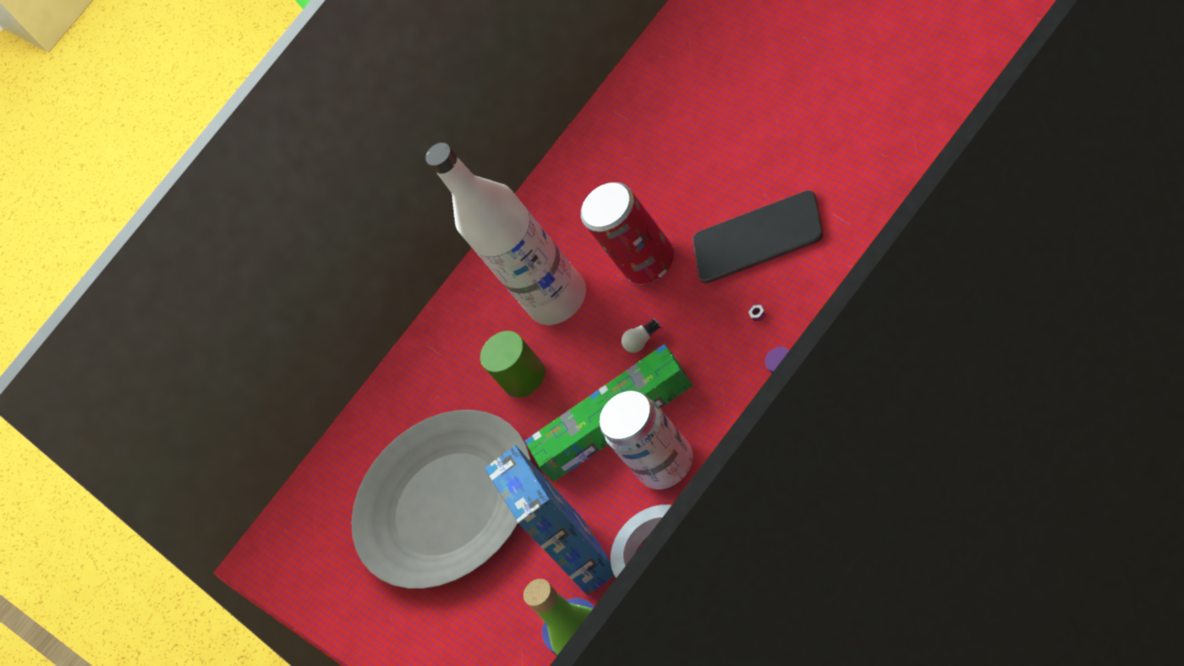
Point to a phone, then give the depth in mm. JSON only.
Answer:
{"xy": [758, 237], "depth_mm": 3384}

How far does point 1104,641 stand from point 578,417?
0.630 m

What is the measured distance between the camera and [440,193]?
12.413 ft

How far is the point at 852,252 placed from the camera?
10.903ft

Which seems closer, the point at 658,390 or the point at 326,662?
the point at 658,390

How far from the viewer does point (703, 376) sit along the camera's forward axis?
130.80 inches

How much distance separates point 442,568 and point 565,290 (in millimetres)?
358

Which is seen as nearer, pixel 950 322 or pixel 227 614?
pixel 950 322

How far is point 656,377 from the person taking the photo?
330.3 centimetres

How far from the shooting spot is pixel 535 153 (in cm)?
387.7

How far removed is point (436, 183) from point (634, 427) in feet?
2.308

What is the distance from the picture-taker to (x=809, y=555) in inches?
110.37

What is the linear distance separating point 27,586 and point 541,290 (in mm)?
1568

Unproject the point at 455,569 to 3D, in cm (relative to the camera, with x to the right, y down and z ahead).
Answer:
(-15.3, 26.4, 331.2)

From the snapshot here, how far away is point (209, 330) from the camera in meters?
3.598

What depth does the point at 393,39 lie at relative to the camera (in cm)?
362.7

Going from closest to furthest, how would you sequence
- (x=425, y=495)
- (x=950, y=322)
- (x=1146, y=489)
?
(x=950, y=322)
(x=1146, y=489)
(x=425, y=495)

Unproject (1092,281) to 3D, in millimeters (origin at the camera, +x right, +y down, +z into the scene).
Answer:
(501, -51, 2964)

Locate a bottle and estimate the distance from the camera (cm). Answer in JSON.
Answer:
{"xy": [510, 241], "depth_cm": 333.5}
